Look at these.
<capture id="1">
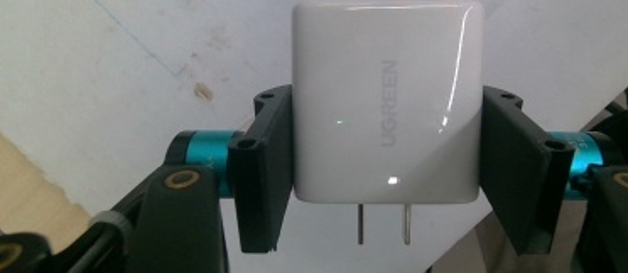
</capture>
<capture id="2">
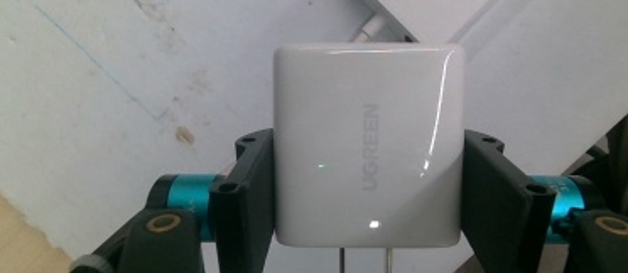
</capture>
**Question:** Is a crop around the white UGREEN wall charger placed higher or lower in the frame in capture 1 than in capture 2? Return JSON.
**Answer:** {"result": "higher"}

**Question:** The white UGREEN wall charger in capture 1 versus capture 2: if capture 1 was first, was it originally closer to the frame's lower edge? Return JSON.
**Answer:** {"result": "no"}

